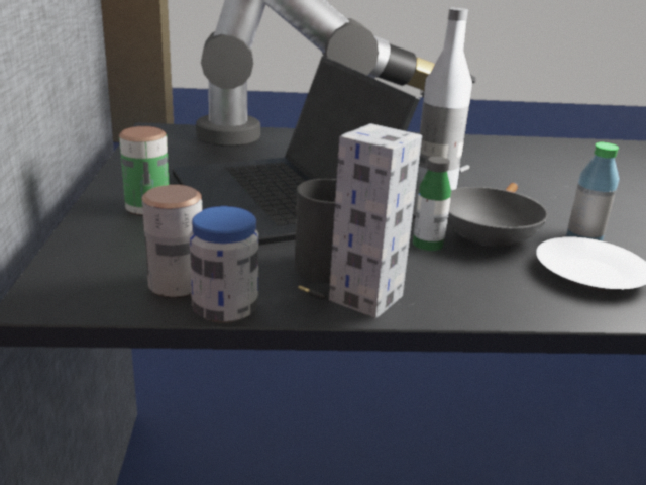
Looking at this photo, is the box at (372, 217) or the bottle at (433, 205) farther from where the picture was taken?
Farther: the bottle

What's nearer the camera in this picture, the spot at pixel (433, 147) or the can at (142, 164)?
The can at (142, 164) is closer to the camera.

Of the spot at pixel (115, 411) and the bowl at (496, 214), which has the smaller depth?
It's the bowl at (496, 214).

At what distance from the camera does the spot at pixel (456, 226) appear? Use inches.
Around 36.9 inches.

Does the spot at pixel (111, 285) fall at a range of less than 20 inches from the camera? Answer yes or no.
No.

